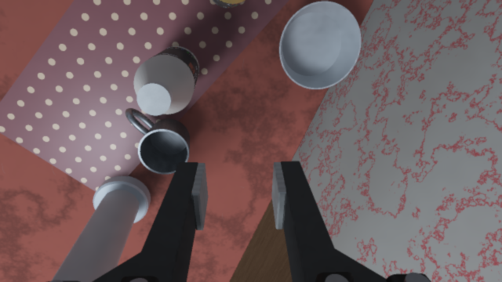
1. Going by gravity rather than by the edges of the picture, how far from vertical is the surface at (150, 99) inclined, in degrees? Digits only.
90
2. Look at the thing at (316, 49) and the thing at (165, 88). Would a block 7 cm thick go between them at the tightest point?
yes
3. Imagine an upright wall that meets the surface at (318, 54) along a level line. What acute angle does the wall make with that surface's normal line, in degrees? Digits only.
0
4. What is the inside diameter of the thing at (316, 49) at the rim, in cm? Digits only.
11
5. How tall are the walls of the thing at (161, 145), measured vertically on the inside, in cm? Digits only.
6
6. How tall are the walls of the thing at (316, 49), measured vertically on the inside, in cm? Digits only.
4
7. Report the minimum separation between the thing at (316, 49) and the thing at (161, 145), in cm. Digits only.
18
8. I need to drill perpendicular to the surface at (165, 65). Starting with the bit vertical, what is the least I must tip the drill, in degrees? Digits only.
64
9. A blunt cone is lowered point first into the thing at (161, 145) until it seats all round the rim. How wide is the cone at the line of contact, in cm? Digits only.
7
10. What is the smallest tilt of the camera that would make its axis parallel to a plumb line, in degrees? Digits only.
24
